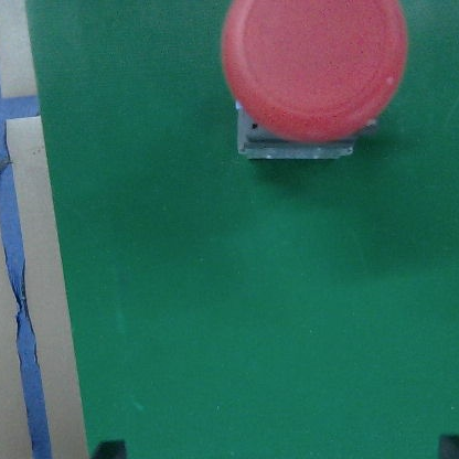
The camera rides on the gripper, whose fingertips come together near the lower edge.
- I need to point straight at the red button seen at (x=313, y=66). How much left/right, how much up/down? Answer in a sentence.
- In its own frame, the gripper should go toward the red button seen at (x=313, y=66) by 0.005 m right and 0.108 m up.
